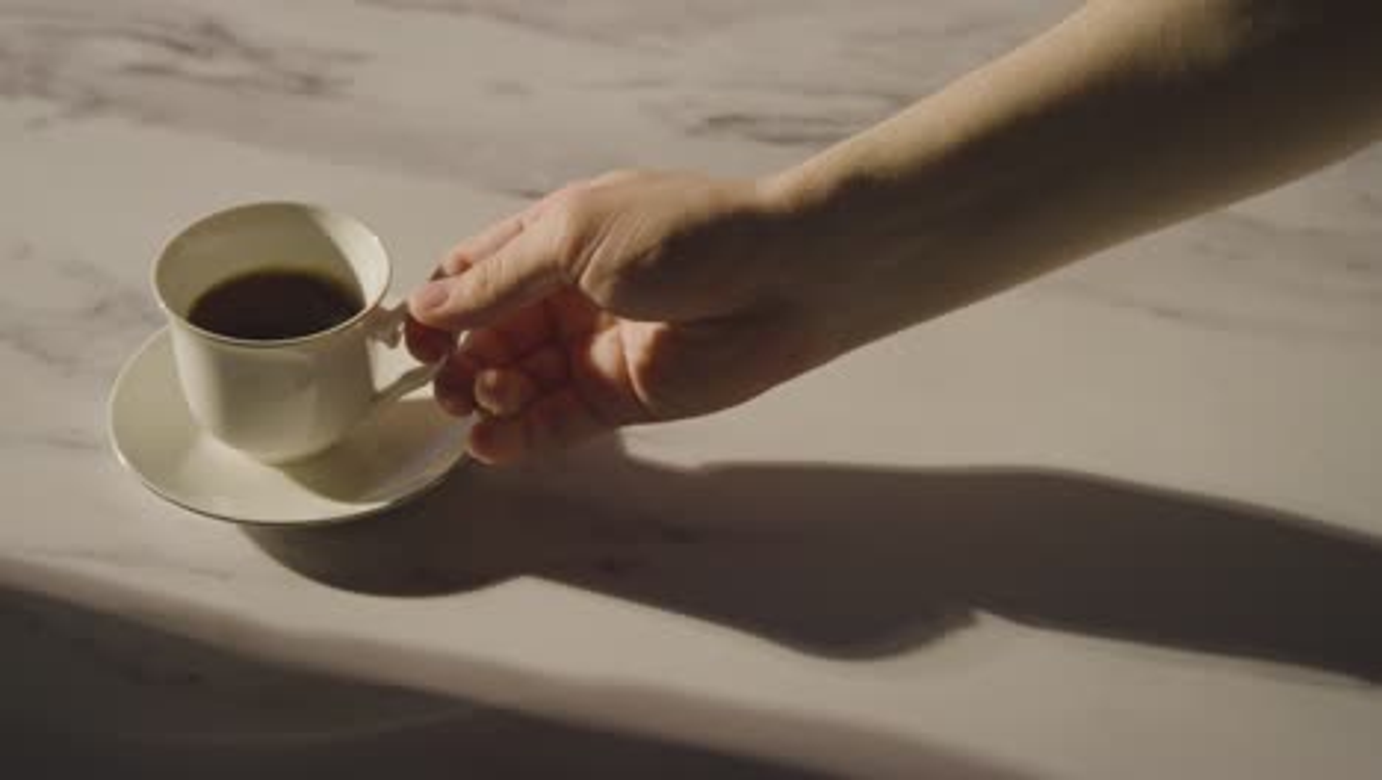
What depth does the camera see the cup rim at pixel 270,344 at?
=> Roughly 79.7 centimeters.
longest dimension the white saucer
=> It comes to about 12.6 centimeters.
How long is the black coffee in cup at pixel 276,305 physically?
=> Approximately 6.4 centimeters.
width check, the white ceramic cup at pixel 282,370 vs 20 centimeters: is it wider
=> No.
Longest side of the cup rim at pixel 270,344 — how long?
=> Estimated 8.6 centimeters.
